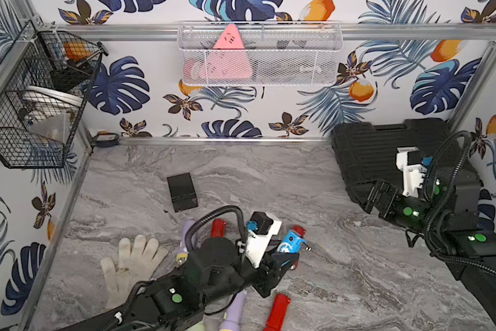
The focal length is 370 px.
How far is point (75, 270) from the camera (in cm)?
95.7
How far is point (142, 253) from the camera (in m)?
0.98
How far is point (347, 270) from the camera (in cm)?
95.6
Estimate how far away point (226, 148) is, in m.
1.23
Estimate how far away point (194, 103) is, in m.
1.18
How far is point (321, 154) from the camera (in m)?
1.21
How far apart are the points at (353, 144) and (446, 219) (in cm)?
56.6
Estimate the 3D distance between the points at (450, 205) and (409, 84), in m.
0.63
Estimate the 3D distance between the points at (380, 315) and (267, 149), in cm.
59.8
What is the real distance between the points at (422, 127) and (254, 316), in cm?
80.4
